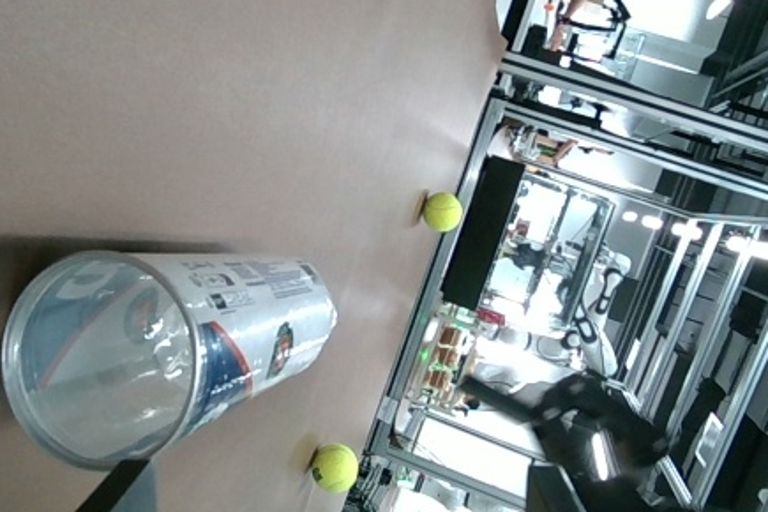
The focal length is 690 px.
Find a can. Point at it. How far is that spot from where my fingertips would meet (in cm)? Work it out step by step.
Where the fingertips would meet: at (342, 508), depth ~ 16.4 cm
Can: at (99, 339), depth ~ 27.5 cm
Forward = object depth - fingertip depth = 27.5 - 16.4 = 11.1 cm
Right of the fingertips ~ -10.5 cm
Down from the fingertips ~ -2.6 cm
Total distance = sqrt(forward**2 + right**2 + down**2) = sqrt(11.1**2 + (-10.5)**2 + (-2.6)**2) = 15.5 cm
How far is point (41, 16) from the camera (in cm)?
20.7
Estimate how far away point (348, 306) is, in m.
0.84
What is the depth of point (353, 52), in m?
0.52
